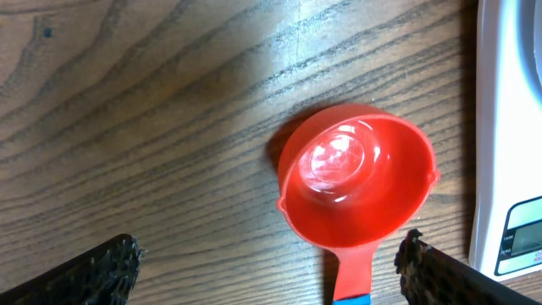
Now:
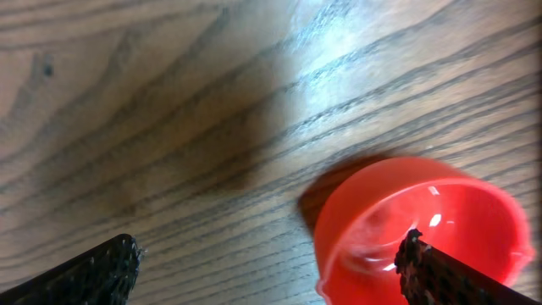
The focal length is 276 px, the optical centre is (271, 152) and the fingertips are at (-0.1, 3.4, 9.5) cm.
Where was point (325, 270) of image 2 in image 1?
[283, 189]
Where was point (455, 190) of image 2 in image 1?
[380, 124]
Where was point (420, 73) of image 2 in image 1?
[363, 36]
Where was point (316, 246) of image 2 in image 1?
[278, 177]
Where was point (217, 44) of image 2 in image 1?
[193, 10]
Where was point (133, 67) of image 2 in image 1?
[122, 30]
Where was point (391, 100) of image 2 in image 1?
[340, 59]
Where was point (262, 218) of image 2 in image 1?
[236, 161]
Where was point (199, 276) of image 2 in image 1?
[186, 211]
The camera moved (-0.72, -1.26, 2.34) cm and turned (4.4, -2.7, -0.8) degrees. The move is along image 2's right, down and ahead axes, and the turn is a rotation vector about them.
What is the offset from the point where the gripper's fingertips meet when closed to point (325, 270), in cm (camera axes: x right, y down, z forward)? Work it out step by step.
Same point in image 1: (283, 189)
Lens distortion: small
Corrected for the turn = (283, 189) rotated by (-4.4, 2.7, 0.8) degrees = (296, 211)
Shift in y = 211 − 270 = -59 px
Pixels from centre = 211 − 152 = 59 px
Depth = (focal length × move down − pixels from centre × move ahead) / shift = (276 × (-1.26) − 59 × 2.34) / (-59) = (-347.76 − 138.06) / (-59) = -485.82 / (-59) = 8.2 cm
Right of the camera = (x − centre x) × depth / focal length = (325 − 271) × 8.2 / 276 = 1.6 cm
Down from the camera = (y − centre y) × depth / focal length = (270 − 152) × 8.2 / 276 = 3.5 cm
Offset = (right, down, depth) − fingertips = (1.6, 3.5, 8.2) − (-0.1, 3.4, 9.5) = (1.7, 0.1, -1.3) cm
Between the fingers? yes
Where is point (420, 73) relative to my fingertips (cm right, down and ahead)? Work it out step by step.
Same point in image 1: (363, 36)
Lens distortion: small
Corrected for the turn = (363, 36) rotated by (-4.4, 2.7, 0.8) degrees = (376, 60)
Shift in x = 376 − 420 = -44 px
Pixels from centre = 376 − 271 = 105 px
Depth = (focal length × move right − pixels from centre × move ahead) / shift = (276 × (-0.72) − 105 × 2.34) / (-44) = (-198.72 − 245.7) / (-44) = -444.42 / (-44) = 10.1 cm
Right of the camera = (x − centre x) × depth / focal length = (420 − 271) × 10.1 / 276 = 5.5 cm
Down from the camera = (y − centre y) × depth / focal length = (73 − 152) × 10.1 / 276 = -2.9 cm
Offset = (right, down, depth) − fingertips = (5.5, -2.9, 10.1) − (-0.1, 3.4, 9.5) = (5.6, -6.3, 0.6) cm
Between the fingers? no
